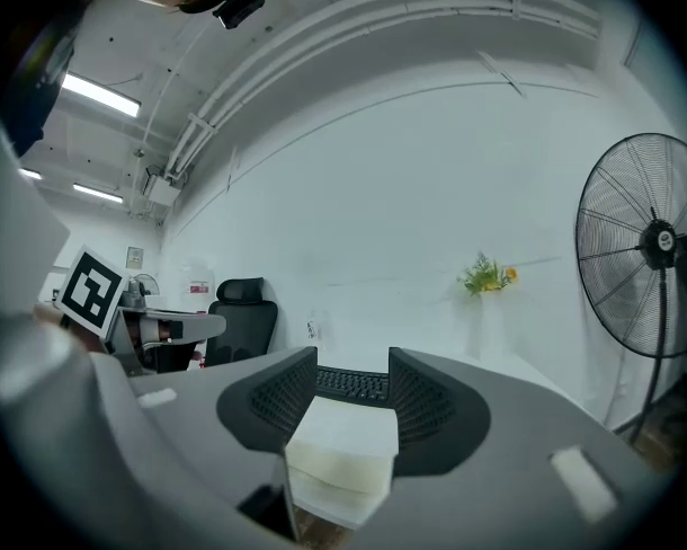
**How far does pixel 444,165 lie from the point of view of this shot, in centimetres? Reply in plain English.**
Measured from the camera, pixel 444,165 is 58.7 centimetres away.

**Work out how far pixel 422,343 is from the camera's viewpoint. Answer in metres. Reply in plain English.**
Seen from the camera, pixel 422,343 lies at a depth of 0.593 metres.

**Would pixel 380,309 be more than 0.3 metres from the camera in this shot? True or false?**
true

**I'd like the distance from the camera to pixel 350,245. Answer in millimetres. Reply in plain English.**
The distance from the camera to pixel 350,245 is 764 millimetres.

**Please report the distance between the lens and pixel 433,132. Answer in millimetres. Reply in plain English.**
Looking through the camera, pixel 433,132 is about 608 millimetres away.

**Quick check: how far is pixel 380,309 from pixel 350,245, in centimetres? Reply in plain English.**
The real-world distance between pixel 380,309 and pixel 350,245 is approximately 31.3 centimetres.

